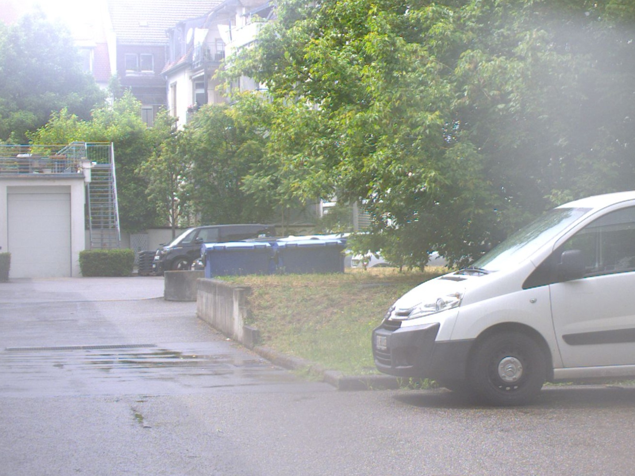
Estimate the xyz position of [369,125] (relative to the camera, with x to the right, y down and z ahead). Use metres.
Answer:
(0.69, -1.47, 21.93)

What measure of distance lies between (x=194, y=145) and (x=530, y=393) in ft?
192

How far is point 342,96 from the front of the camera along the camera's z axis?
26308 mm

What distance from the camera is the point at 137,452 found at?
1112 centimetres

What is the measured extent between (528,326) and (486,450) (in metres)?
3.85

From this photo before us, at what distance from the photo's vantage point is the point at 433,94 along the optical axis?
881 inches

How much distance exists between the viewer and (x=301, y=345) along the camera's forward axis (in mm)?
20815

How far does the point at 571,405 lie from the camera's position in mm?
14140

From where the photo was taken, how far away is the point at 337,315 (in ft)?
73.7

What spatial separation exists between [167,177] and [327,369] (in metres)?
54.8

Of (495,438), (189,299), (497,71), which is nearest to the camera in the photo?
(495,438)

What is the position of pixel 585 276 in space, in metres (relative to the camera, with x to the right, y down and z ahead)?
(2.32, 0.33, 14.39)

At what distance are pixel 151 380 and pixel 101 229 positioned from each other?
197 ft

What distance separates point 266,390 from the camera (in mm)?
15810

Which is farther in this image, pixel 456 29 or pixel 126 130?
pixel 126 130

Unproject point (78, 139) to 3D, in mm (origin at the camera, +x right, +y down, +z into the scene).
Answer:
(-11155, -4550, 77964)

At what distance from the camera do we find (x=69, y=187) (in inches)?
2585

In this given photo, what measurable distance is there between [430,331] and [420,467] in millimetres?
4178

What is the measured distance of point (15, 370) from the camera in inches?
707

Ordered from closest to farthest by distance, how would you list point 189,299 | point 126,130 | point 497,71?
point 497,71 → point 189,299 → point 126,130

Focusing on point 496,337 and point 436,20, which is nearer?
point 496,337

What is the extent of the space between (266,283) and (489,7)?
519 centimetres

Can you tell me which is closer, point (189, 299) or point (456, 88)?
point (456, 88)
